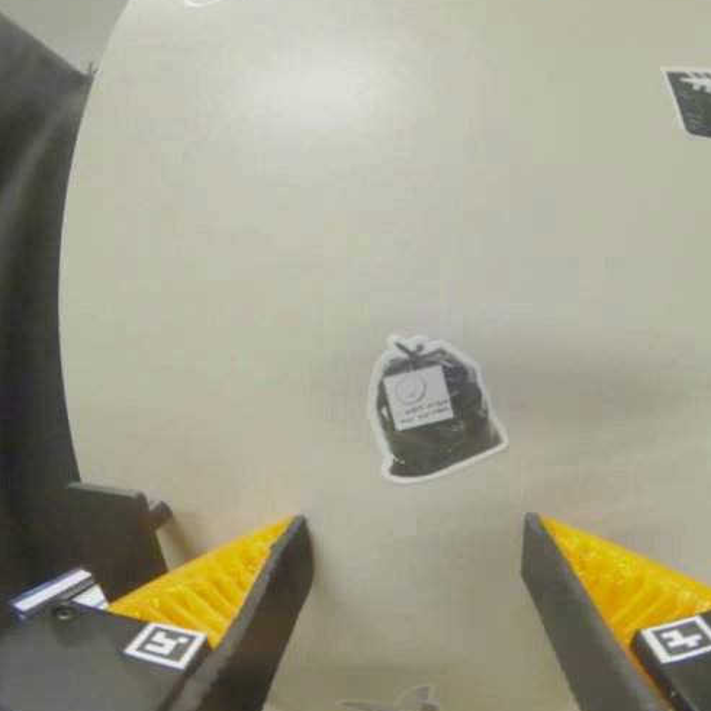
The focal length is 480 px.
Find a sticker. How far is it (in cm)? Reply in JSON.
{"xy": [433, 418], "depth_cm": 14.8}
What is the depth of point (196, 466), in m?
0.149
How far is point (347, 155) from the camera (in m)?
0.153
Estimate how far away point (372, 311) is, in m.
0.150
